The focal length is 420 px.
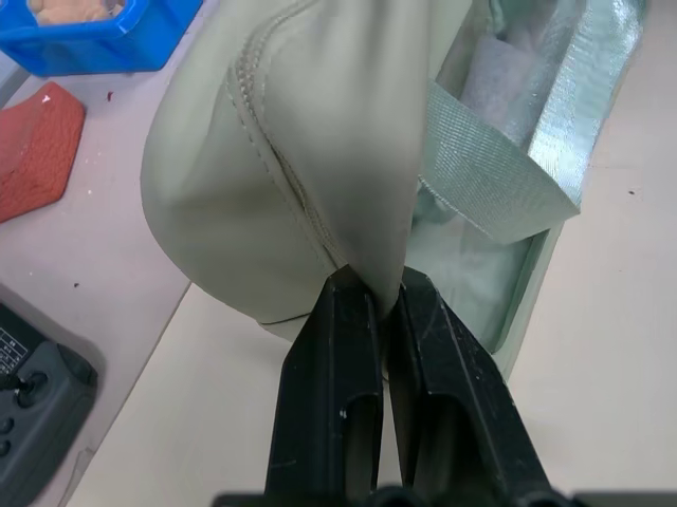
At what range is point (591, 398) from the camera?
16.8 cm

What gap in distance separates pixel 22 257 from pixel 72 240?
5.6cm

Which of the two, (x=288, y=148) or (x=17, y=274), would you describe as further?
(x=17, y=274)

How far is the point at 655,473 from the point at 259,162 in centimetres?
17.9

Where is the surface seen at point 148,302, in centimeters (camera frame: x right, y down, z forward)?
(-12.6, 3.2, 27.7)

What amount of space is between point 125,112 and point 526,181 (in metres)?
0.39

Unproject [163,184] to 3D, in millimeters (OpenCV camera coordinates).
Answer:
(-37, -15, 88)

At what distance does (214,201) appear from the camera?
0.09 m

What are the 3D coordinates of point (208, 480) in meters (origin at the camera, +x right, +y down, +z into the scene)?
(-0.065, 0.115, 0.210)

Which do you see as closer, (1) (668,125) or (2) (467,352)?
(2) (467,352)

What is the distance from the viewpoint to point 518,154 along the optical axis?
4.39 inches

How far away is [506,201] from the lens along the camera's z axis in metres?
0.13

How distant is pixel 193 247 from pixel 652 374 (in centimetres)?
18.1

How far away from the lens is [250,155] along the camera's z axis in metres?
0.08

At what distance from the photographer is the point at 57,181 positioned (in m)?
0.36

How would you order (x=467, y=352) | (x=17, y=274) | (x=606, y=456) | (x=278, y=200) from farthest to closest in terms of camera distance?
(x=17, y=274) > (x=606, y=456) > (x=278, y=200) > (x=467, y=352)

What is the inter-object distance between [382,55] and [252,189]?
35mm

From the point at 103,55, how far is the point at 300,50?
0.42 meters

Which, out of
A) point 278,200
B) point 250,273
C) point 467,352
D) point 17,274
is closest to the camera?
point 467,352

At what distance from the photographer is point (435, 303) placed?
0.238 ft

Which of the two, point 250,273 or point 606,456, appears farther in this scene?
point 606,456

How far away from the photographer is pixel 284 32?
76 mm

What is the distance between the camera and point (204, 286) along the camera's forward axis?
0.365 feet
